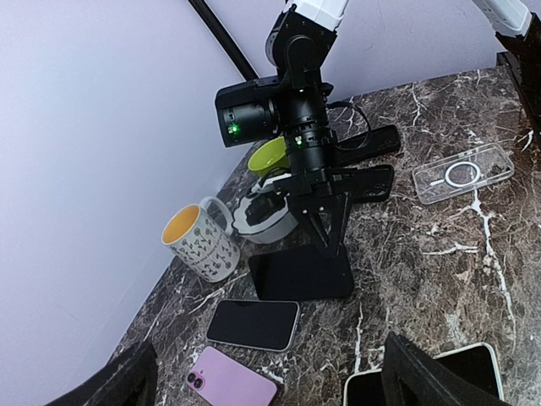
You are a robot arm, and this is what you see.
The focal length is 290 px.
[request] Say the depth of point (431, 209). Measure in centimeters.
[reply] 34.7 cm
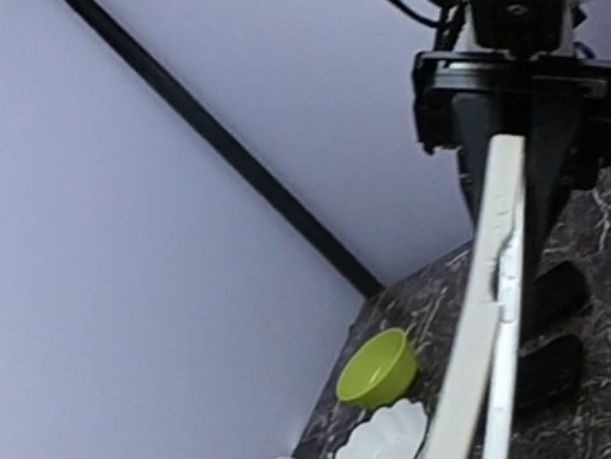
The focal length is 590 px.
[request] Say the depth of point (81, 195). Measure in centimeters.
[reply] 83.2 cm
